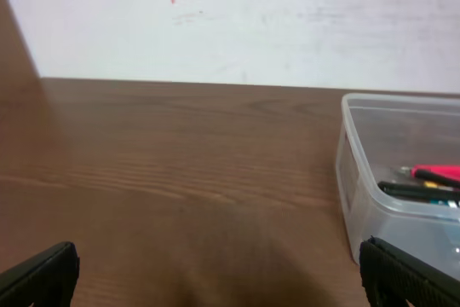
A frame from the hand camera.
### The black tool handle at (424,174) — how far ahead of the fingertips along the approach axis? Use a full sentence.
Ignoring sideways offset, the black tool handle at (424,174) is ahead of the fingertips along the gripper's axis by 22.6 centimeters.

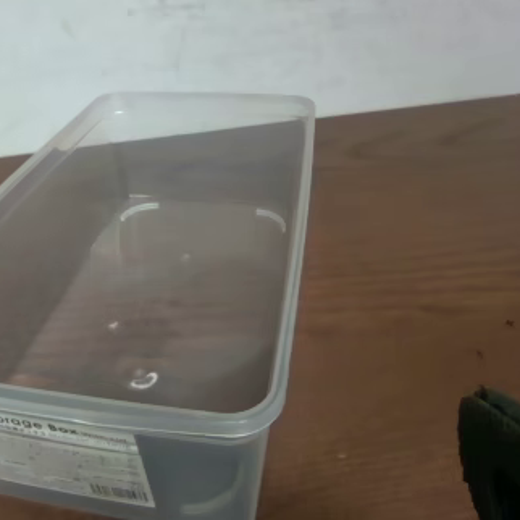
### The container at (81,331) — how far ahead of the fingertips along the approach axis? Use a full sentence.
Ignoring sideways offset, the container at (81,331) is ahead of the fingertips along the gripper's axis by 21.8 centimeters.

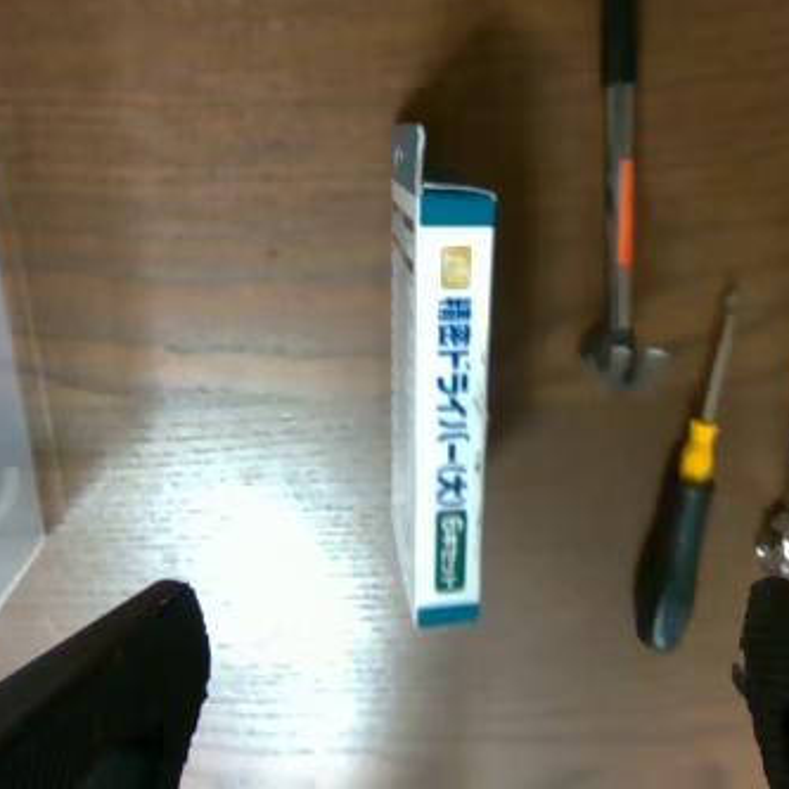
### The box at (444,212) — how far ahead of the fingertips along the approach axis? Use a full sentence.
Ignoring sideways offset, the box at (444,212) is ahead of the fingertips along the gripper's axis by 12.8 centimeters.

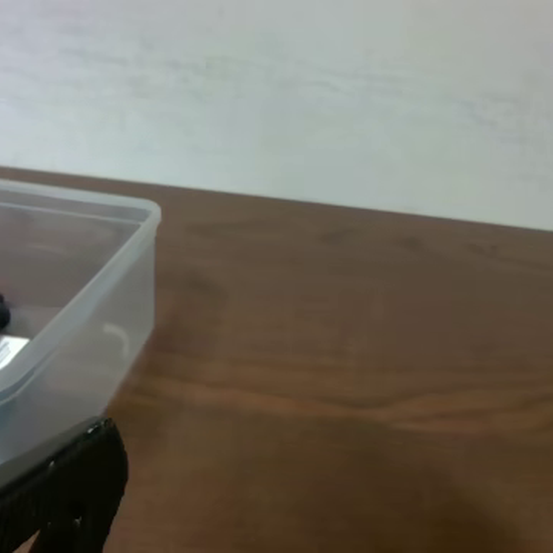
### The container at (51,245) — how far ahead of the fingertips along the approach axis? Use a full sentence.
Ignoring sideways offset, the container at (51,245) is ahead of the fingertips along the gripper's axis by 25.9 centimeters.

